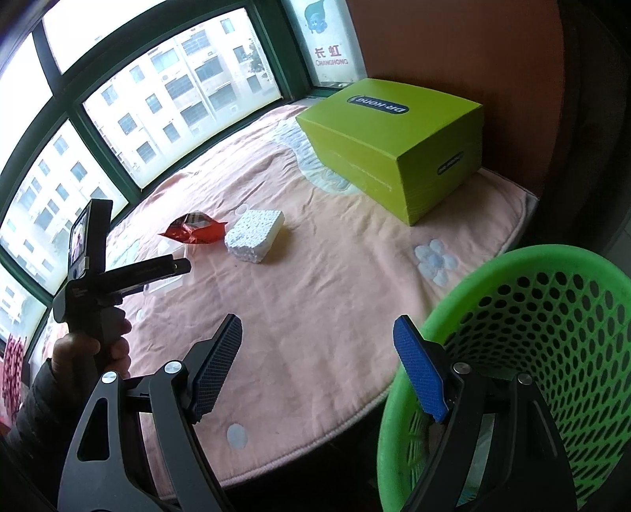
please estimate depth for the point at (222, 150)
No need to be exact.
It's 56cm away.

The point at (422, 369) is how far from the point at (479, 191)? No need to be exact.
Roughly 24cm.

Find the depth of the point at (479, 191). No need to be exact.
Roughly 23cm.

depth of the point at (414, 71)
No need to be exact.
24cm or so.

What is the direct line distance between the point at (402, 120) and the point at (222, 150)? No need to be exact.
~52cm

I'm trying to figure out if the point at (432, 181) or the point at (422, 369) is closer to the camera. Which?
The point at (422, 369) is the nearer one.

Hey, which is nearer the camera, the point at (402, 120) or the point at (356, 408)?
Looks like the point at (356, 408).

Roughly how far is the point at (414, 71) from the point at (432, 181) in the actual scene? No need to be exact.
18cm or so.

